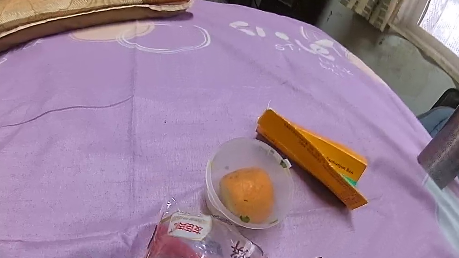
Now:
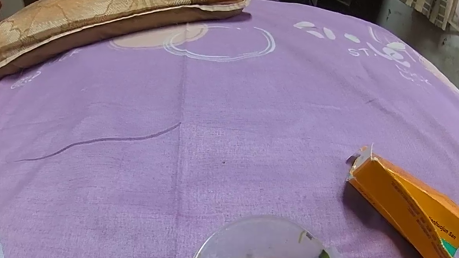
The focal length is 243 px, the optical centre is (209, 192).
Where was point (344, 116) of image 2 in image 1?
[260, 93]
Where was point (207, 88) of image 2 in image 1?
[151, 73]
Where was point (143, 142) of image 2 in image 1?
[104, 109]
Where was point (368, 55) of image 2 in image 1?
[293, 50]
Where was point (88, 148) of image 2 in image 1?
[60, 115]
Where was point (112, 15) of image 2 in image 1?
[74, 10]
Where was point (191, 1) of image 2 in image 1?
[143, 1]
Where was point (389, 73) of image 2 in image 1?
[310, 64]
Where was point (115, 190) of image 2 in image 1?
[84, 141]
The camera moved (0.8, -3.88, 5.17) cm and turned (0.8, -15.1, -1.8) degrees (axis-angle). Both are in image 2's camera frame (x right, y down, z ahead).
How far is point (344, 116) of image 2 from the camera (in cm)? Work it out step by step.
Same point in image 1: (260, 93)
Lens distortion: too large to triangulate
Depth ≈ 18.1 cm
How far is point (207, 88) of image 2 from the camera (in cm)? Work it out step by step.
Same point in image 1: (151, 73)
Lens distortion: too large to triangulate
Depth ≈ 20.0 cm
